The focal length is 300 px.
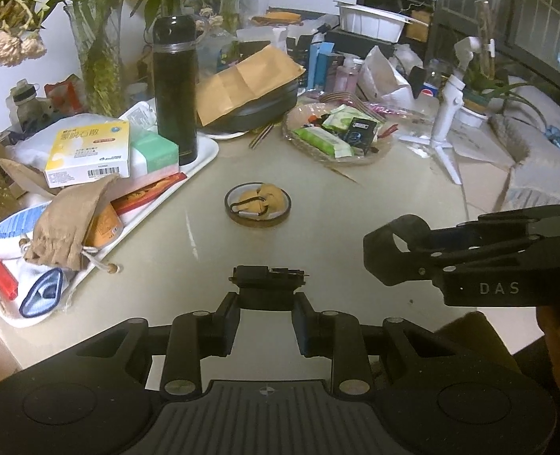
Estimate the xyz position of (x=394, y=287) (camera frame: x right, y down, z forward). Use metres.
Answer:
(0.137, 0.071, 0.328)

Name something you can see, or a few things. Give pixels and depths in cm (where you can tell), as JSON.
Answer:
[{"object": "white tray", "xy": [205, 154], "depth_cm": 47.9}, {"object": "small round dish", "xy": [282, 215]}, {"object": "white tripod", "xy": [447, 99], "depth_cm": 50.9}, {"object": "black flask", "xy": [174, 86], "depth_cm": 37.1}, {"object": "beige table", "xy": [348, 226], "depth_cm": 39.8}]

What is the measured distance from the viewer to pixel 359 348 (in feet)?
0.25

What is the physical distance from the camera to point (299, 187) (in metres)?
0.45

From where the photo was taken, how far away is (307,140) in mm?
517

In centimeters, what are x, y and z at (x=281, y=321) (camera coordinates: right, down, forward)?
(0.2, 9.4, 28.6)

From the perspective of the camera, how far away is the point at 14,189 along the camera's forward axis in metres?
0.34

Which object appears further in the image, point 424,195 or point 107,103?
point 424,195

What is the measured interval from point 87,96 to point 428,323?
1.949 feet

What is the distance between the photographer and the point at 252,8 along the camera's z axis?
1.18 m

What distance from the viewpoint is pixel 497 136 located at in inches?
53.68

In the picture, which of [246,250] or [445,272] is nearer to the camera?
[445,272]

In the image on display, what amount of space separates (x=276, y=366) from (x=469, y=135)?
5.045 ft

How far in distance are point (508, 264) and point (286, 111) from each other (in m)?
0.54

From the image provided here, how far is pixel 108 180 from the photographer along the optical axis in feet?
0.95

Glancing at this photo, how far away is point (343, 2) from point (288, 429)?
1022 mm

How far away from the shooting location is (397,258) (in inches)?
7.03

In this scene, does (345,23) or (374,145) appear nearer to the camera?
(374,145)
